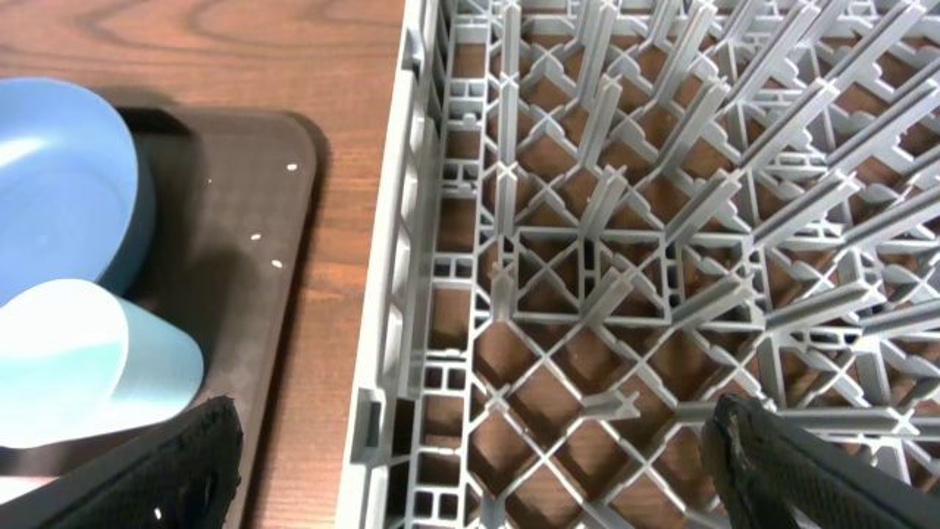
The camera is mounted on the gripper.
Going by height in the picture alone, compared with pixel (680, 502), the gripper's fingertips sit higher.
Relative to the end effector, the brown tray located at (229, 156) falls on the left.
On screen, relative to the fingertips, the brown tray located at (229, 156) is higher.
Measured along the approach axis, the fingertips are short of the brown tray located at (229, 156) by 27.4cm.
